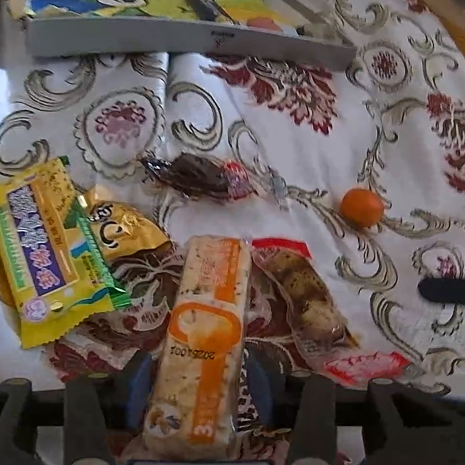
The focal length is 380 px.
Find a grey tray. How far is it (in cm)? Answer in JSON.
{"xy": [182, 40], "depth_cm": 28.4}
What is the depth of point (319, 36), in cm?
33.5
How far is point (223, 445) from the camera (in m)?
0.112
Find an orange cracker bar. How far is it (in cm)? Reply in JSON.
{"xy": [204, 335], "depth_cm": 14.2}
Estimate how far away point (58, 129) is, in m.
0.242
